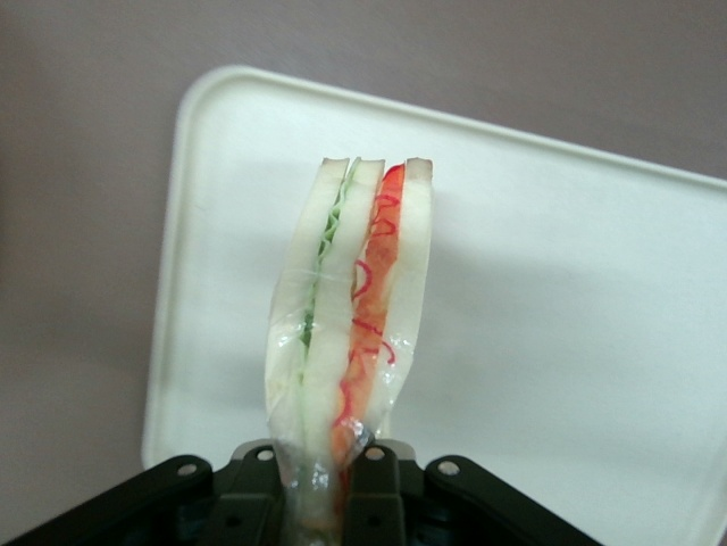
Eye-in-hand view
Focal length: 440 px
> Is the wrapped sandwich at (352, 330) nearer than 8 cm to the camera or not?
no
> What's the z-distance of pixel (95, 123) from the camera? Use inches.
9.4 in
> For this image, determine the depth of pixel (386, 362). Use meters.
0.131 m
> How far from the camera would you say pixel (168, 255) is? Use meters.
0.254 m
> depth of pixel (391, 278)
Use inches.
5.7 in
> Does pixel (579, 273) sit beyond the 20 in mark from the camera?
no
